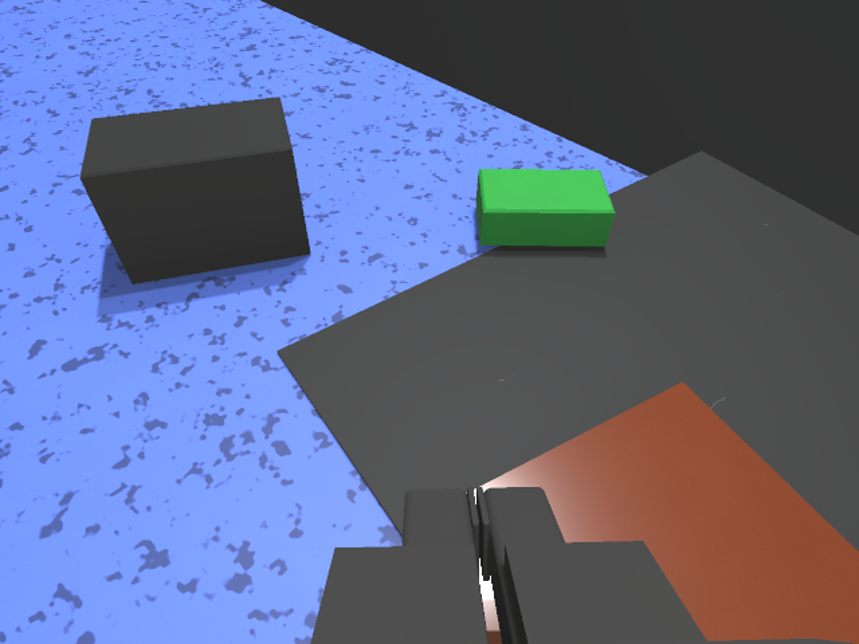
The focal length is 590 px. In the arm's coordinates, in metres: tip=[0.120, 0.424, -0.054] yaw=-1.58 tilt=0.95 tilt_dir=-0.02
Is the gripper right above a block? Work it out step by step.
Block: at (542, 208)
Where the gripper would land, going straight down: (465, 573)
Offset right in the image ≈ 0.040 m
Offset up in the image ≈ 0.144 m
Image right, in the arm's axes = (cos(yaw), sin(yaw)) = (cos(-1.58), sin(-1.58)) = (-0.009, -1.000)
Image up, in the arm's axes = (-sin(yaw), cos(yaw)) = (1.000, -0.009)
Move = offset right · image right + offset up · image up = 0.040 · (-0.009, -1.000) + 0.144 · (1.000, -0.009) = (0.144, -0.041) m
Goal = tip + move = (0.120, 0.424) + (0.144, -0.041) = (0.264, 0.383) m
Length of the move = √(0.144² + (-0.041)²) = 0.150 m
Lined up (within 0.02 m)? 0.150 ≥ 0.02, so no
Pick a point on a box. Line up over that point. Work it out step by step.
Box: at (196, 188)
Where the gripper would land, going straight down: (465, 573)
Offset right in the image ≈ -0.095 m
Offset up in the image ≈ 0.129 m
Image right, in the arm's axes = (cos(yaw), sin(yaw)) = (cos(-1.58), sin(-1.58)) = (-0.009, -1.000)
Image up, in the arm's axes = (-sin(yaw), cos(yaw)) = (1.000, -0.009)
Move = offset right · image right + offset up · image up = -0.095 · (-0.009, -1.000) + 0.129 · (1.000, -0.009) = (0.130, 0.094) m
Goal = tip + move = (0.120, 0.424) + (0.130, 0.094) = (0.250, 0.518) m
Length of the move = √(0.130² + 0.094²) = 0.160 m
Already lined up (within 0.02 m)? 0.160 ≥ 0.02, so no
